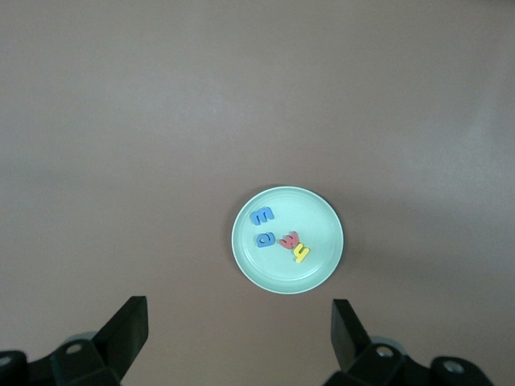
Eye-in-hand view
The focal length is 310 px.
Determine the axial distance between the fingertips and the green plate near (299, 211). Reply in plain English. Approx. 40.9 centimeters.
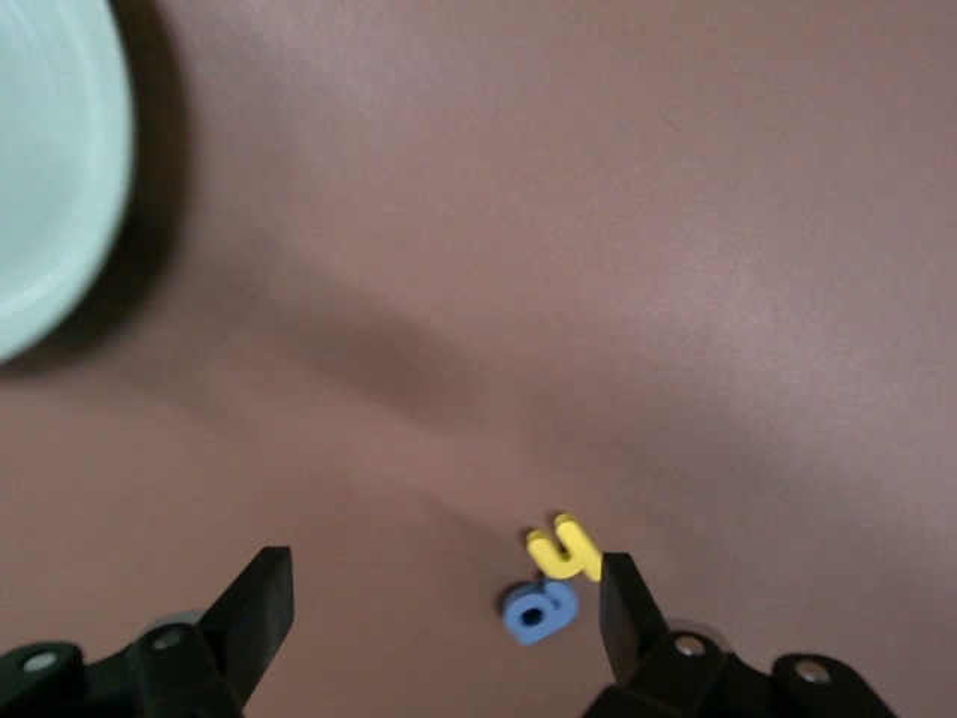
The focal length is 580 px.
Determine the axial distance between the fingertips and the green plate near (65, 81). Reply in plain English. Approx. 4.9 centimeters.
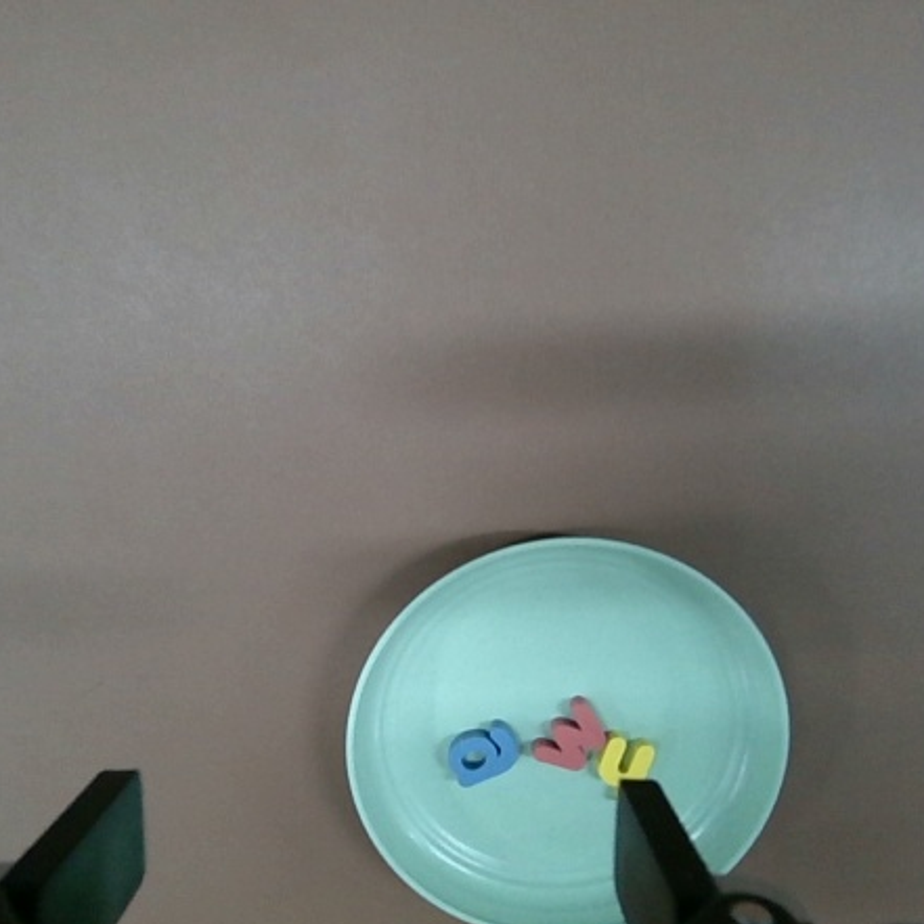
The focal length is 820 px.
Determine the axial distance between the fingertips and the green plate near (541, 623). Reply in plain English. Approx. 21.2 centimeters.
